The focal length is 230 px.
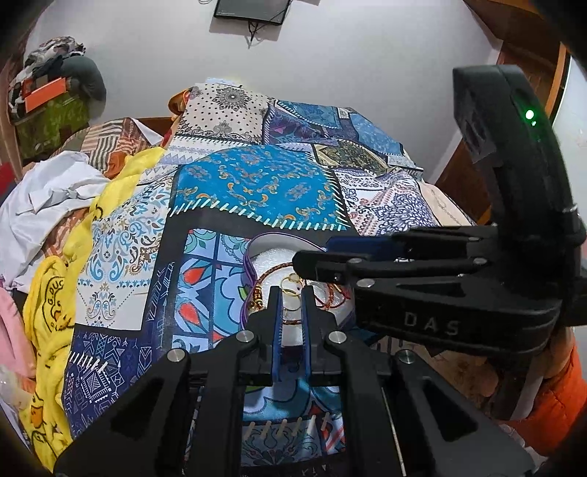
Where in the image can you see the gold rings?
(289, 284)

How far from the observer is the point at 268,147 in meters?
0.399

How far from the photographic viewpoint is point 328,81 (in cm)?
121.8

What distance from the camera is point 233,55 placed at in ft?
3.220

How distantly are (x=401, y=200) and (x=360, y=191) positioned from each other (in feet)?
0.230

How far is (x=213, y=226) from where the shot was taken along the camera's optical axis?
20.5 centimetres

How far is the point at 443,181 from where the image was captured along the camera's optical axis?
6.096ft

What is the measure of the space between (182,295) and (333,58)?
60.92 inches

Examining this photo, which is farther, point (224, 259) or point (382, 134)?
point (382, 134)

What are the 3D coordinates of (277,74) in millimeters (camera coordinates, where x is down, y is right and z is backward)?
(-1007, -107, -1138)

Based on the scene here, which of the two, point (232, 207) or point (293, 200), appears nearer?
point (232, 207)

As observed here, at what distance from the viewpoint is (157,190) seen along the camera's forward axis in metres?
0.219

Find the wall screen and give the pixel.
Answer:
[251,11]

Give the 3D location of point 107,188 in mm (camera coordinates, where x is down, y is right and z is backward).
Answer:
(-80, -308, -271)

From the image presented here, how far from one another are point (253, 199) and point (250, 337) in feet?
0.673

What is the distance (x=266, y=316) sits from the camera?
0.312 ft

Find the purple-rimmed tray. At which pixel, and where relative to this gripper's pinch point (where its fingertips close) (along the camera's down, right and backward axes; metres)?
(246, 257), offset (-0.020, -0.036, -0.036)

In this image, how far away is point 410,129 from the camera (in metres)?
1.577

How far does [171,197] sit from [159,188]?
2.0 cm

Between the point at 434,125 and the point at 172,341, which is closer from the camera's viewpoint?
the point at 172,341
